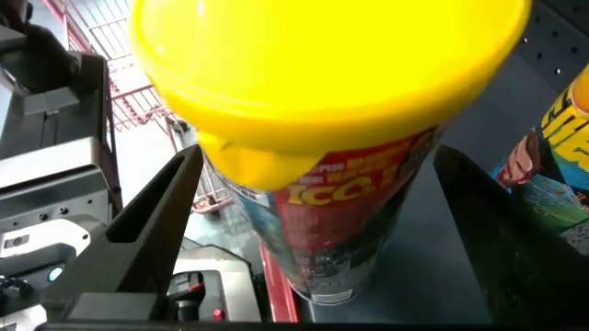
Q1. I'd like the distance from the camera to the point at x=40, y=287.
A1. about 14.1 inches

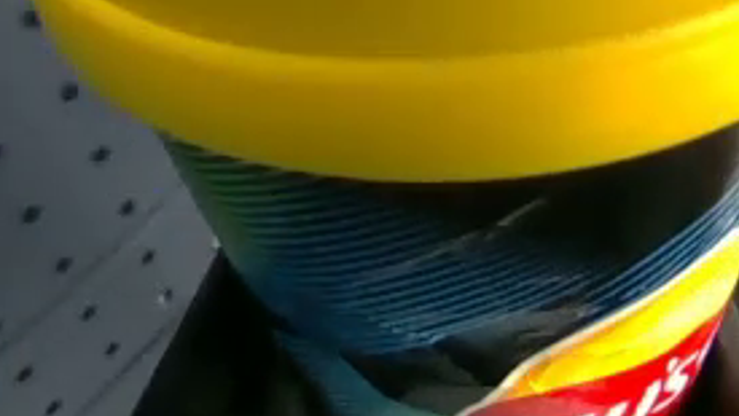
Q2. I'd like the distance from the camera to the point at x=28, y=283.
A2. about 10.8 inches

